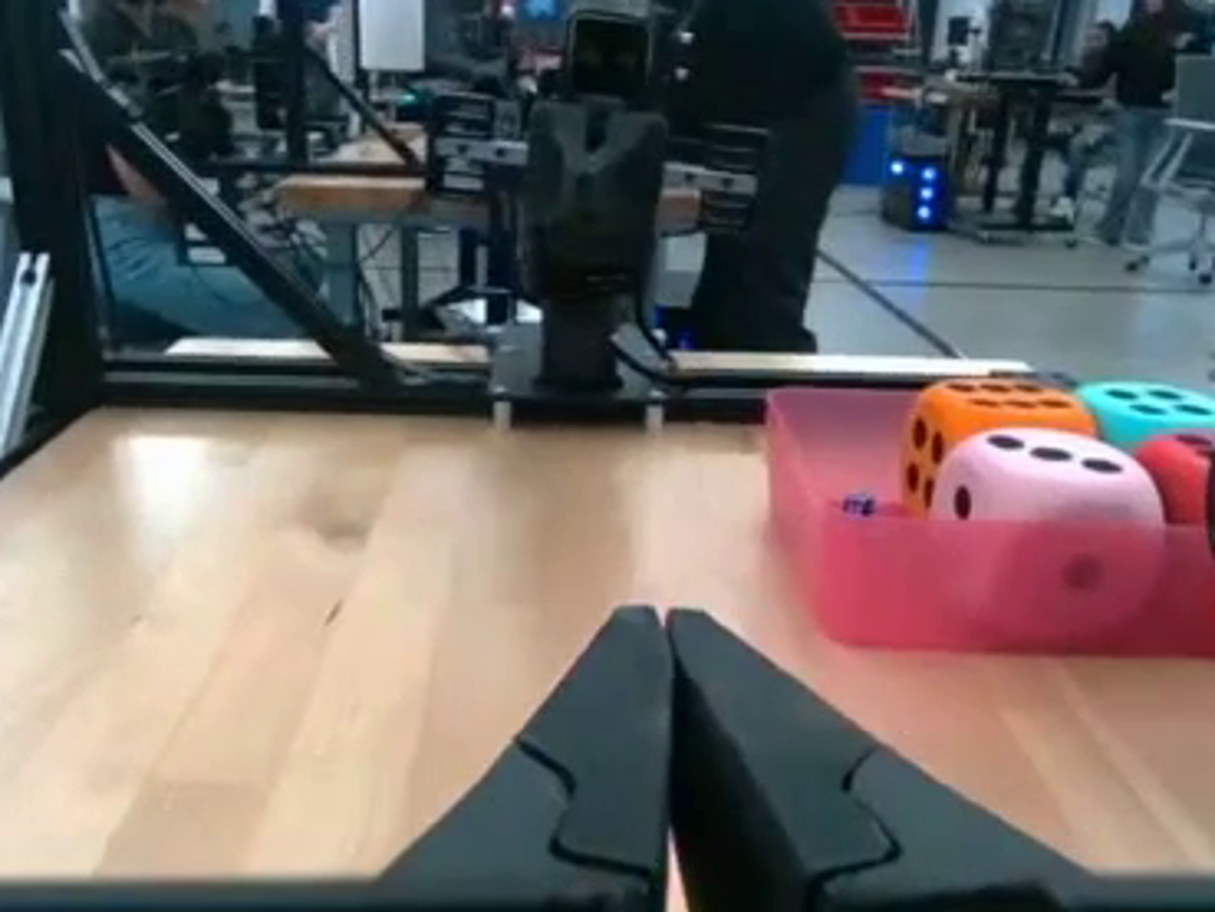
width across the pink die at (1048,495) = 9.0 centimetres
the pink die at (1048,495) distance from viewpoint = 46.7 centimetres
